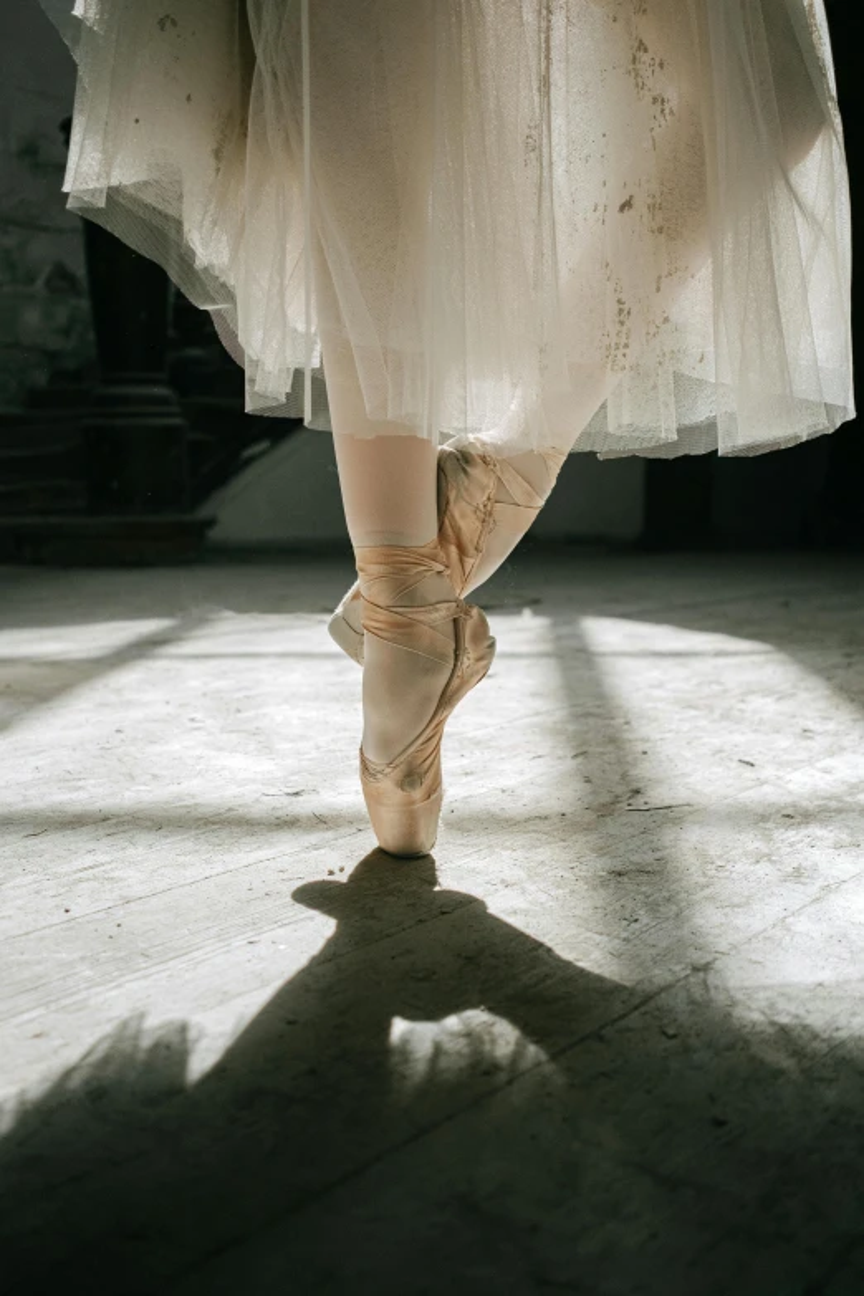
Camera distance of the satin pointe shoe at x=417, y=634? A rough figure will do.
approx. 1.80 m
